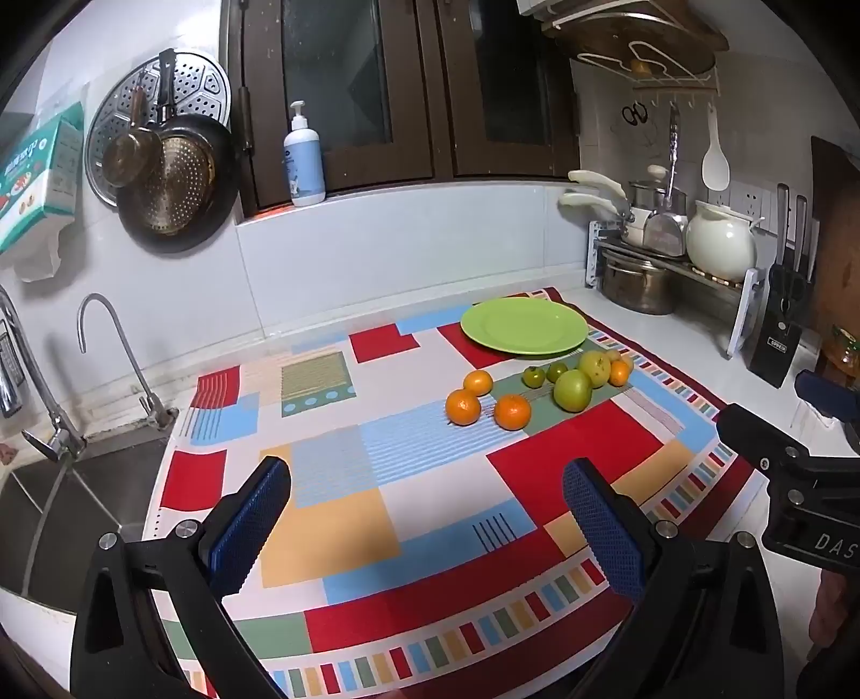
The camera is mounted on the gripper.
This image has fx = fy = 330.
Would turning the camera left reduce the error in centring the green apple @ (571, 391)?
No.

Which side of centre would the green apple appear on in a copy of this photo wrongly mirrored left-to-right once, right or left?
Left.

